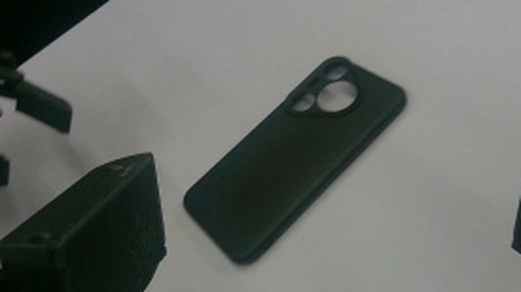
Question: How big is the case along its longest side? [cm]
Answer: 16.1 centimeters.

